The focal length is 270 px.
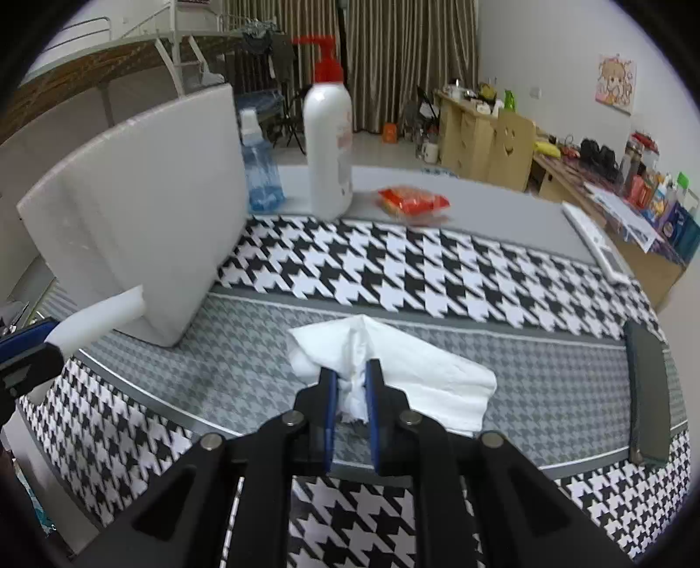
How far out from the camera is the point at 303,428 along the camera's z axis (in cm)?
7.5

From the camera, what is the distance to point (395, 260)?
0.240 m

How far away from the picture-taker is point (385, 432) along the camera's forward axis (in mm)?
75

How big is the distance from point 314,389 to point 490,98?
2.954 meters

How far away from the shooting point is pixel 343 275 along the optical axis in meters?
0.227

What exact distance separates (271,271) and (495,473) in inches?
8.73

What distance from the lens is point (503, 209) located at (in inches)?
12.36

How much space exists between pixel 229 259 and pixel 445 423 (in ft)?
0.766

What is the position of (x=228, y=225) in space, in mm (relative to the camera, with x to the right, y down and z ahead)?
(-117, -69, 231)

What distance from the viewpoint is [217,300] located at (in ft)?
0.687

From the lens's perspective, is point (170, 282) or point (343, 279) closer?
point (170, 282)

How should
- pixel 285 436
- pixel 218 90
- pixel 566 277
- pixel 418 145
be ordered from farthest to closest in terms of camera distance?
pixel 418 145, pixel 566 277, pixel 218 90, pixel 285 436

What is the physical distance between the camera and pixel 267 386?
16.0 cm

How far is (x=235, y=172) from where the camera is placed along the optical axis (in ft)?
0.721

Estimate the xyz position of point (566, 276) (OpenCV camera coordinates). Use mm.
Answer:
(242, -24, 228)

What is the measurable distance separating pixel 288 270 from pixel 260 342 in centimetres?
7.6

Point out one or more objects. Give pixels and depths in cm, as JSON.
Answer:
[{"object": "blue bottle", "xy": [260, 175], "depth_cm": 27.2}, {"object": "red snack packet", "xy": [414, 201], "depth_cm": 26.6}, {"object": "white cloth", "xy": [411, 367], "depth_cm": 11.9}, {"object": "houndstooth worktop", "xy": [438, 271], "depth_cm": 22.9}, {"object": "white pump bottle", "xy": [328, 144], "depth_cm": 21.7}]

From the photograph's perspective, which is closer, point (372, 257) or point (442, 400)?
point (442, 400)
